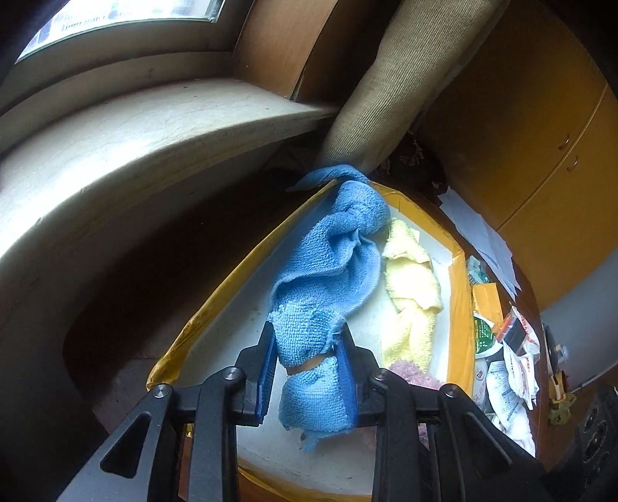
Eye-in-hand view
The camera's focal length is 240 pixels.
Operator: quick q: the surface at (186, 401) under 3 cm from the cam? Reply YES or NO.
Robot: NO
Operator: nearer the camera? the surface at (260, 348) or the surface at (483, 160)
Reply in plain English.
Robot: the surface at (260, 348)
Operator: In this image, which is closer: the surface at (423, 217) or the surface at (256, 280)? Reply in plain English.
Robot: The surface at (256, 280) is closer.
